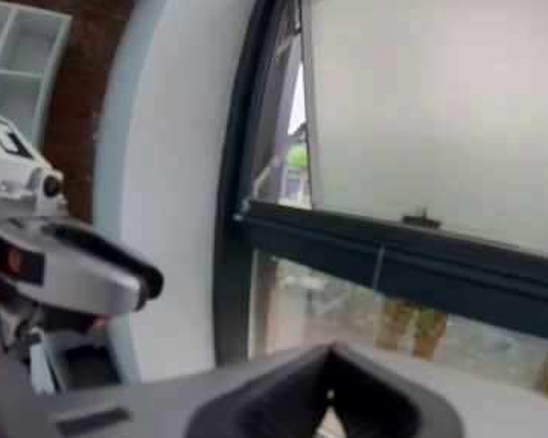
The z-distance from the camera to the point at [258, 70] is 59.1 cm.
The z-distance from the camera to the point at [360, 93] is 61.4 cm.
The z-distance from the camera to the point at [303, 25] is 62.1 cm.
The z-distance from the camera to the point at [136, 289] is 11.9 cm.
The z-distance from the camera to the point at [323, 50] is 65.0 cm.
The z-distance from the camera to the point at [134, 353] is 52.2 cm.
